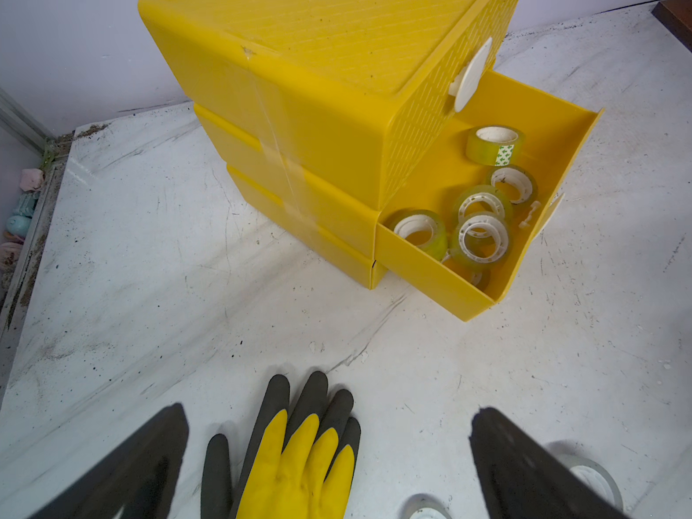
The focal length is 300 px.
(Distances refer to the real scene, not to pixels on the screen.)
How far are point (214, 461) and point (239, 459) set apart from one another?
25 mm

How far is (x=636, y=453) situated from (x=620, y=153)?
1.087 feet

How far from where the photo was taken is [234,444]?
28.5 centimetres

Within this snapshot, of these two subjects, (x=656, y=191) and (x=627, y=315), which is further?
(x=656, y=191)

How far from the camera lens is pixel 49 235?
394 millimetres

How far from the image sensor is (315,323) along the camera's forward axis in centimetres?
32.8

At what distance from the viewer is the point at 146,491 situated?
0.07 metres

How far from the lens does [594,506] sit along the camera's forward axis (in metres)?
0.06

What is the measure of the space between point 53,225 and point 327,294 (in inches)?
16.09

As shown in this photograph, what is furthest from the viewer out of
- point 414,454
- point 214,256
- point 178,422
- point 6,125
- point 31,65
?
point 6,125

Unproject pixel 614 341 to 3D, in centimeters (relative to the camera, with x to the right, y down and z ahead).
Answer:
(26.5, 7.6, 30.8)

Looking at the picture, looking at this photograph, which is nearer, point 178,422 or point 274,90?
point 178,422

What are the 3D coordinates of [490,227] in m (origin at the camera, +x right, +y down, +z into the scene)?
(0.113, -0.024, 0.238)

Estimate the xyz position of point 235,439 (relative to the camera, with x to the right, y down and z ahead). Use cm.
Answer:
(-10.8, 16.4, 28.6)

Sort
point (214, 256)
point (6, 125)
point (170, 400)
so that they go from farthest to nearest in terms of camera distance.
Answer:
point (6, 125), point (214, 256), point (170, 400)

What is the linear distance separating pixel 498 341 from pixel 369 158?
0.24 m

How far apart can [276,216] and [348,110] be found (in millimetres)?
221

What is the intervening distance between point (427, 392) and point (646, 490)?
182 mm

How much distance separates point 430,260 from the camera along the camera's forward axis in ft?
0.67

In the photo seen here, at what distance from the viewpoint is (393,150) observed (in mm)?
162

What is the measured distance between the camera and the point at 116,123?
0.48 m

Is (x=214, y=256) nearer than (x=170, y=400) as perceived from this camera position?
No

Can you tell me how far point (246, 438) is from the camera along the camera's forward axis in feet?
0.94
